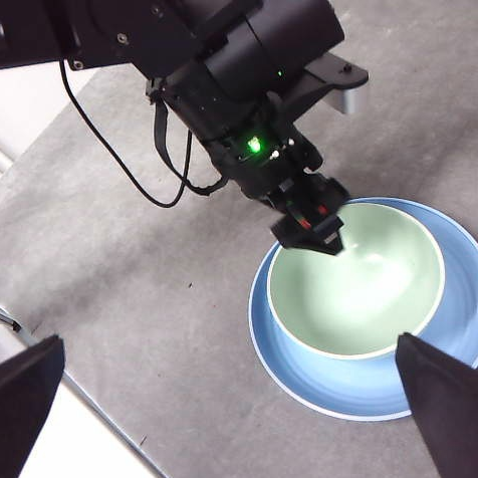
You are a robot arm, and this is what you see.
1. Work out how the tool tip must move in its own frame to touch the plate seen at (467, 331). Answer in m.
right by 0.179, down by 0.118, forward by 0.192
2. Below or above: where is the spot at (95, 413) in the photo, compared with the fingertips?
Below.
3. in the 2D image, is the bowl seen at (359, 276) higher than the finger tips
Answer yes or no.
Yes.
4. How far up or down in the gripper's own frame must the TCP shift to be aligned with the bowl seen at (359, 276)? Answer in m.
down by 0.105
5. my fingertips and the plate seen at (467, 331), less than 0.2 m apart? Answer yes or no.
No.
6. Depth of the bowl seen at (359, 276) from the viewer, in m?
0.406
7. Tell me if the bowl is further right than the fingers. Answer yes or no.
Yes.
